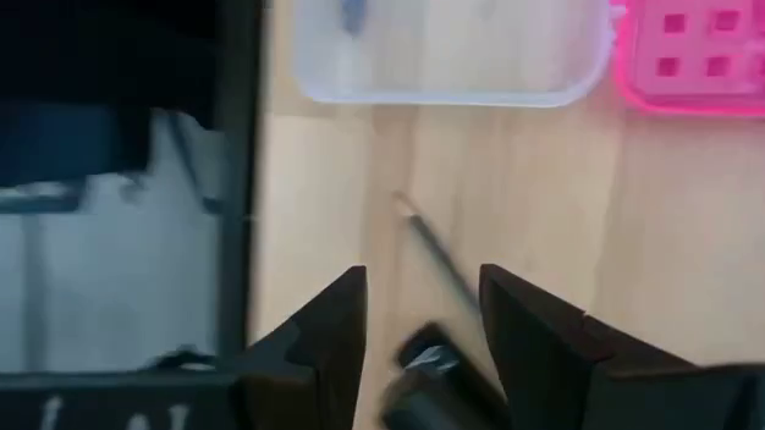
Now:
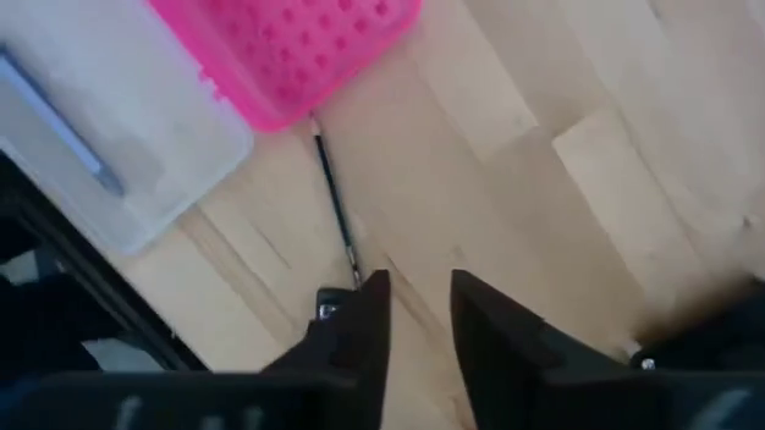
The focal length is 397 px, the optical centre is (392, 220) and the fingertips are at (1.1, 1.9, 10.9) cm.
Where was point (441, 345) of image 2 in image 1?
out of view
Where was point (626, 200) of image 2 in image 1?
out of view
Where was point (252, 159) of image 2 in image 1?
[537, 115]
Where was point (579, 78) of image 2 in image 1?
out of view
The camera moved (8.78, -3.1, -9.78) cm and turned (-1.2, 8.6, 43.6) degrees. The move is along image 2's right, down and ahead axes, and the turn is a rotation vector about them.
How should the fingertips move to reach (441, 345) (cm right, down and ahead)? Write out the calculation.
Same point in image 1: out of view, so can't triangulate
Depth ≈ 31.8 cm
Right of the camera = (x - centre x) * depth / focal length = (441 - 392) * 31.8 / 397 = 3.9 cm
Down from the camera = (y - centre y) * depth / focal length = (345 - 220) * 31.8 / 397 = 10.0 cm
Offset = (right, down, depth) - fingertips = (3.9, 10.0, 31.8) - (1.1, 1.9, 10.9) = (2.8, 8.1, 20.9) cm
Between the fingers? no
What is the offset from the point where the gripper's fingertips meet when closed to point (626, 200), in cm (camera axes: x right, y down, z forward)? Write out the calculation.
Same point in image 1: out of view, so can't triangulate
Depth ≈ 27.7 cm
Right of the camera ≈ 16.5 cm
Down from the camera ≈ -1.4 cm
Offset = (right, down, depth) - fingertips = (16.5, -1.4, 27.7) - (1.1, 1.9, 10.9) = (15.4, -3.3, 16.8) cm
Between the fingers? no
